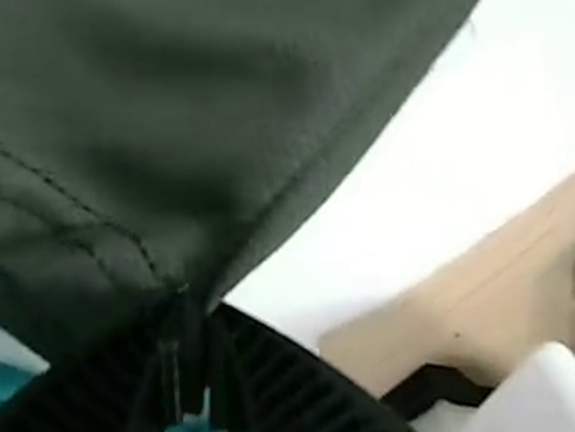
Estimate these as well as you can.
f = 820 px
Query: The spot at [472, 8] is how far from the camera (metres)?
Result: 0.140 metres
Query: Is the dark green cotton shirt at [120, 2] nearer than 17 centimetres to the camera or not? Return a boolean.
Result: true
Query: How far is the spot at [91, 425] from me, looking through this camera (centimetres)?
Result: 10.0 centimetres
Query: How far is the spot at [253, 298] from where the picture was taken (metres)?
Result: 0.166 metres
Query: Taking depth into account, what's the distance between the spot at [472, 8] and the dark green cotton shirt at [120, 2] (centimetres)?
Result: 5.9 centimetres
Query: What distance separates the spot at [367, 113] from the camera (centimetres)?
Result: 14.4 centimetres
